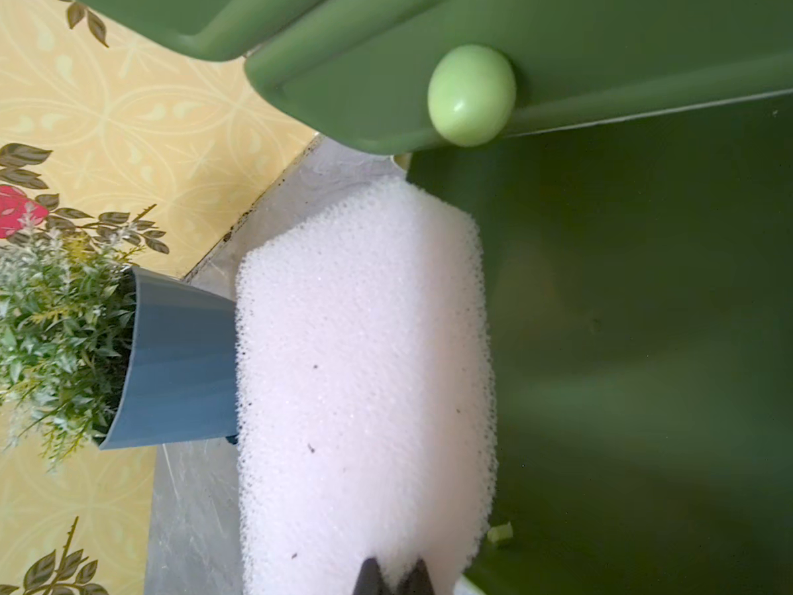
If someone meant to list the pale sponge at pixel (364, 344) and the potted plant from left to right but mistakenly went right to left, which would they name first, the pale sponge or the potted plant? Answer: The pale sponge.
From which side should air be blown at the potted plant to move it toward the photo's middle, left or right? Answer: Left.
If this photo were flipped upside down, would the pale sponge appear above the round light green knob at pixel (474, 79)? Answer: Yes.
